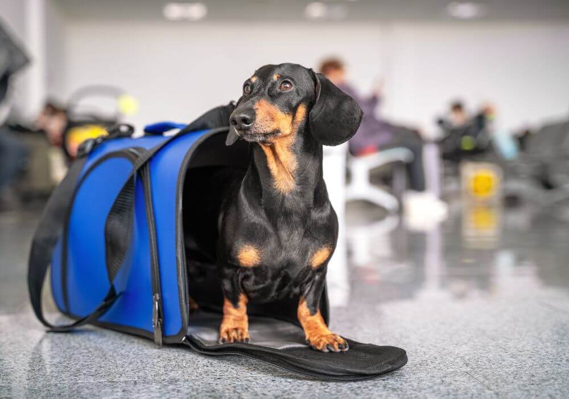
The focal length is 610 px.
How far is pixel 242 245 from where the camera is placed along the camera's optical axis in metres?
1.48

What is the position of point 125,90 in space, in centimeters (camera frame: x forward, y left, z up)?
(1349, 354, 243)

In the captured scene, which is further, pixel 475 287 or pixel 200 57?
pixel 200 57

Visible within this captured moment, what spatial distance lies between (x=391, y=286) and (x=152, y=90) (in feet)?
39.7

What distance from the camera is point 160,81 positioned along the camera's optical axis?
13.7m

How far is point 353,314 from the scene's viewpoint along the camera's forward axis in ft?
6.39

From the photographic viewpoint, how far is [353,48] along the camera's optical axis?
45.8 feet

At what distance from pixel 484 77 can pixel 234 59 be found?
5.88 m

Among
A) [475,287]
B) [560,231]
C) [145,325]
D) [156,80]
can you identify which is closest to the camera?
[145,325]

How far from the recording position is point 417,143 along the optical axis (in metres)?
6.07

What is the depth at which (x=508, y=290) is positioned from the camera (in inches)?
91.0

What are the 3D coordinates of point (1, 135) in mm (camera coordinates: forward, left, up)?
(5324, 2482, 557)

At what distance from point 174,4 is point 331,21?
12.0 feet

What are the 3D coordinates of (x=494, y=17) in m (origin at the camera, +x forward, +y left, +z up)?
(13.53, -4.68, 4.06)

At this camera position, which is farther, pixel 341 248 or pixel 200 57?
pixel 200 57

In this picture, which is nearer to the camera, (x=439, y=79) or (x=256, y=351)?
(x=256, y=351)

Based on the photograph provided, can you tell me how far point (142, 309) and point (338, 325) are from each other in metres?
0.58

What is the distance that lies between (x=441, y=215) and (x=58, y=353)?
4.77 metres

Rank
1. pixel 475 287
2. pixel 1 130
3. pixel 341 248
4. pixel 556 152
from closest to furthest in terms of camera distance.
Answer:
pixel 475 287, pixel 341 248, pixel 1 130, pixel 556 152

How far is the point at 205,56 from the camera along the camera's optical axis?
13734 mm

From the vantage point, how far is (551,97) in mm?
14422

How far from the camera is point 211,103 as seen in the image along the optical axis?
45.5 ft

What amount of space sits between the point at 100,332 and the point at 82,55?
505 inches
